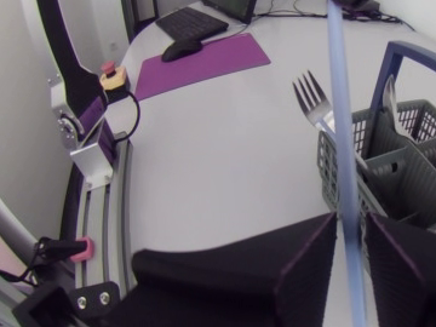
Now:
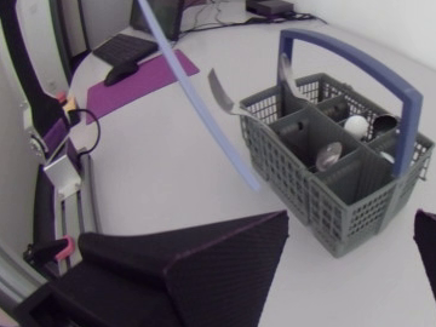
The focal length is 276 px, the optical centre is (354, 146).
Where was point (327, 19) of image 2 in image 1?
[415, 26]
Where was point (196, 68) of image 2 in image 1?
[267, 58]
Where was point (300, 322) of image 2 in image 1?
out of view
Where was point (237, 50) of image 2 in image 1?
[316, 45]
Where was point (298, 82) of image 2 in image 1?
[396, 108]
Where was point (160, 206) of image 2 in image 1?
[201, 224]
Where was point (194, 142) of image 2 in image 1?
[253, 150]
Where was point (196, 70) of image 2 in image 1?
[267, 61]
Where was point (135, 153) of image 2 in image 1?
[181, 148]
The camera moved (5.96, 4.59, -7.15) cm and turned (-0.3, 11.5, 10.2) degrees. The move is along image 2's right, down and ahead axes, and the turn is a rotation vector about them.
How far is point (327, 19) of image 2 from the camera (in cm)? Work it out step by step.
Match in image 1: (415, 26)
Lens distortion: too large to triangulate
Depth by eye ≈ 100.5 cm
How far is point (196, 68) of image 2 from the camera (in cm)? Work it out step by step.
Match in image 1: (267, 58)
Lens distortion: too large to triangulate
Depth by eye ≈ 64.2 cm
